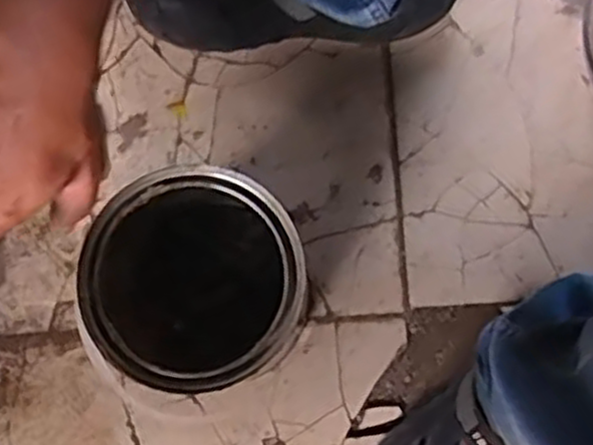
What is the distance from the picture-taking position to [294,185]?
686 millimetres

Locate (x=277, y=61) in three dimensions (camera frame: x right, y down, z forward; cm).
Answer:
(-1.7, -14.5, 70.6)

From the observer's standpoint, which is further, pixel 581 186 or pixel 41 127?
pixel 581 186

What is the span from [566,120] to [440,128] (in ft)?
0.35

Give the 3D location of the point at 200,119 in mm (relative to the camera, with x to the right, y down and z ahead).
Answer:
(-86, -92, 701)

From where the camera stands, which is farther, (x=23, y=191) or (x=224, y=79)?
(x=224, y=79)

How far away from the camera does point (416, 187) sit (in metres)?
0.68

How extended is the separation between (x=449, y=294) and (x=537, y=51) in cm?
22.8

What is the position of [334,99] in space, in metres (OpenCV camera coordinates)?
(0.033, -0.109, 0.695)

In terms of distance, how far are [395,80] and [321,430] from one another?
12.17 inches

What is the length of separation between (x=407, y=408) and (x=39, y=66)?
1.411ft

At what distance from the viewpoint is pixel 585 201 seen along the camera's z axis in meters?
0.67

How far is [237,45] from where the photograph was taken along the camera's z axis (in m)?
0.70

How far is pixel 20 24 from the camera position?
1.176 ft

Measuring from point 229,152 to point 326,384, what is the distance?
0.22m

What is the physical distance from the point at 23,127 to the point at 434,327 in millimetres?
398

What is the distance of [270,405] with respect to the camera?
2.173ft

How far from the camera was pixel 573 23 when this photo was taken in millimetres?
689

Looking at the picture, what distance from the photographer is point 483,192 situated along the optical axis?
0.68 metres

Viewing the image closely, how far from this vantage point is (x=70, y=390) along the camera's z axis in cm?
66.6
